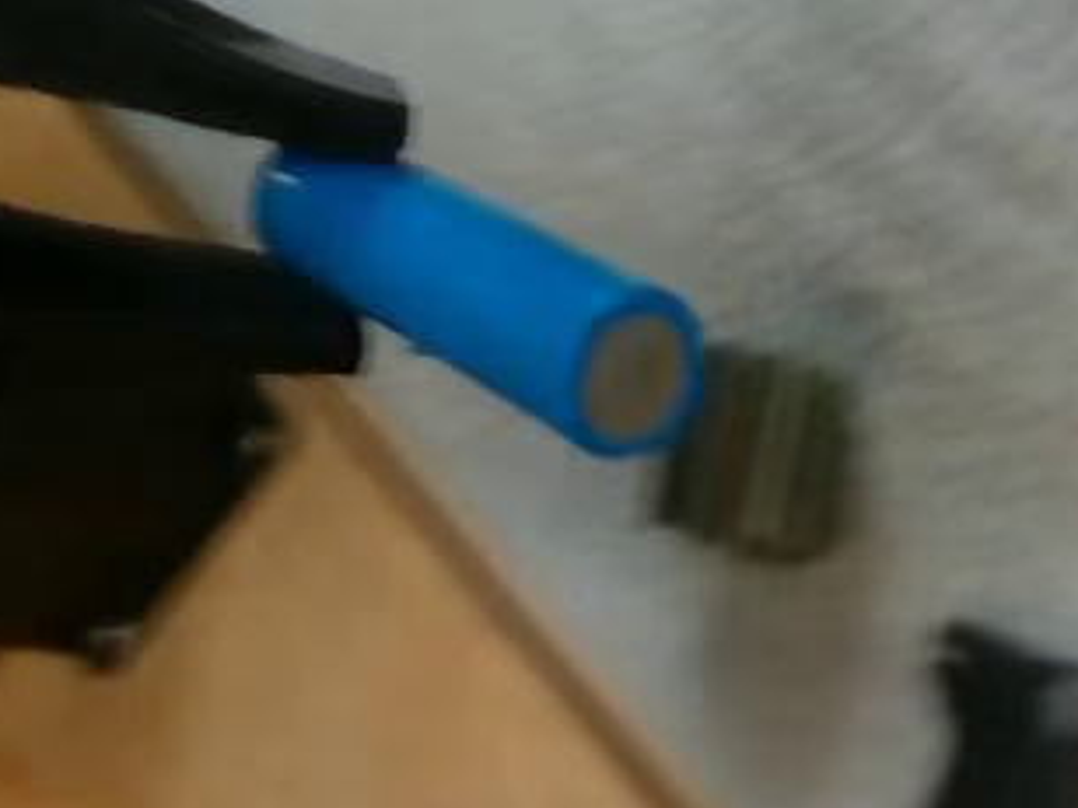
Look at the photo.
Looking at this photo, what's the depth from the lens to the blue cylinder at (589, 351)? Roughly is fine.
approx. 0.21m
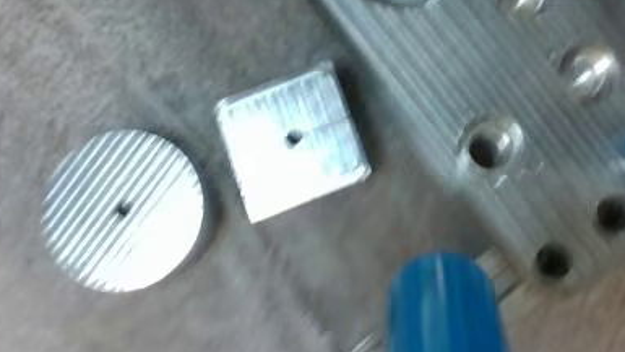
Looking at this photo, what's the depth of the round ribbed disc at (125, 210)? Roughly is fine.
approx. 0.32m
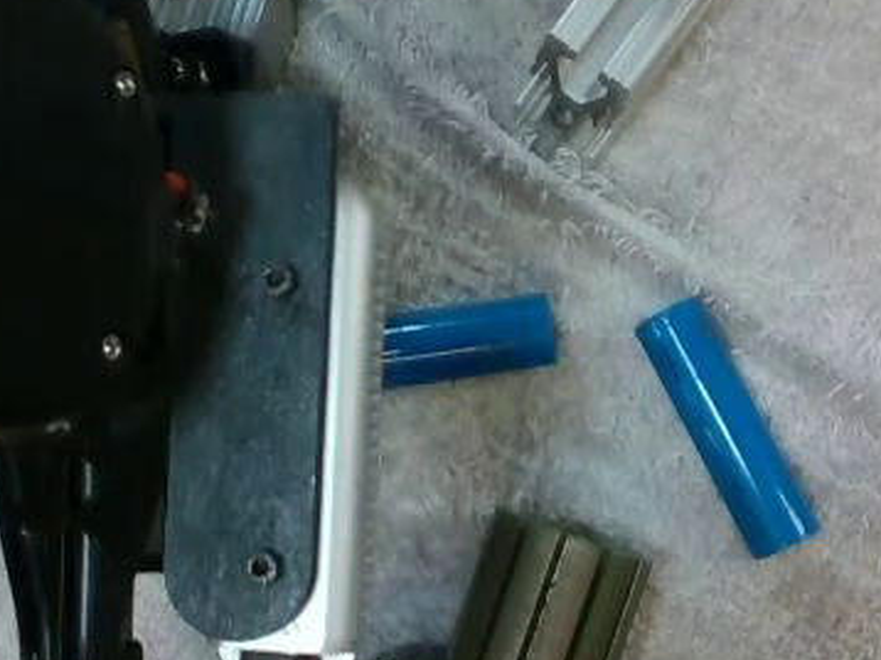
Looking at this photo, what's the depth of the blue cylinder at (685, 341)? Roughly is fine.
approx. 0.36m
